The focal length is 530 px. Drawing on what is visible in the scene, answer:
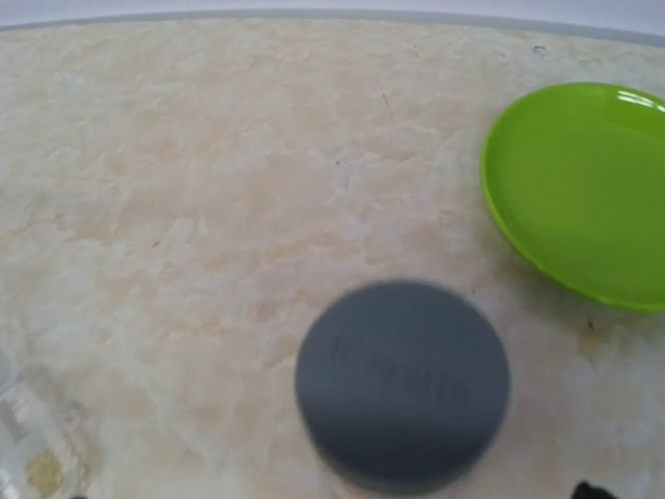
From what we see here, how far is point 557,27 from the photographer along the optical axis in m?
0.365

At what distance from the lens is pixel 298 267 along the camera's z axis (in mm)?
268

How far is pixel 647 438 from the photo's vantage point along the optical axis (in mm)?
201

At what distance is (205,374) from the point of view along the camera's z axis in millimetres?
242

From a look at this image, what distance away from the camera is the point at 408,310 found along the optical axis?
5.13 inches

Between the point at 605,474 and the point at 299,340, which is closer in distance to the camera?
the point at 605,474

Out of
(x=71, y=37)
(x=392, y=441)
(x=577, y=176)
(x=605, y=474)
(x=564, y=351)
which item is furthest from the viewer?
(x=71, y=37)

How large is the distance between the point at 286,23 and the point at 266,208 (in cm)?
17.9

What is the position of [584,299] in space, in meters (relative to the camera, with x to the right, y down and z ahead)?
(0.124, 0.024, 0.240)

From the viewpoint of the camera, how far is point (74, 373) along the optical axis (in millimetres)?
248

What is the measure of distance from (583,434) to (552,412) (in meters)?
0.016

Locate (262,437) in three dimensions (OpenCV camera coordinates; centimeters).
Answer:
(-2.8, 8.2, 22.3)

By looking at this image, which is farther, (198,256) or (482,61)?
(482,61)

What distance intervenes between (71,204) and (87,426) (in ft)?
0.475

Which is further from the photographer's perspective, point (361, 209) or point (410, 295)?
point (361, 209)

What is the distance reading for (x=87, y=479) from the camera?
0.218m

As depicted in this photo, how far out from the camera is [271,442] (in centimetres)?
22.1

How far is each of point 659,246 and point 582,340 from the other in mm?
69

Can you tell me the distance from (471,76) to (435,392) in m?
0.269

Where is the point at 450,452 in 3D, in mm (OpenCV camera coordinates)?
(27, 44, 110)

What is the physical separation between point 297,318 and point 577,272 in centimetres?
13.6

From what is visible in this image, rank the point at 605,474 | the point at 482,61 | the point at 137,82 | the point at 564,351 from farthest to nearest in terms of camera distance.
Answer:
1. the point at 137,82
2. the point at 482,61
3. the point at 564,351
4. the point at 605,474

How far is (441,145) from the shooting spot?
302mm
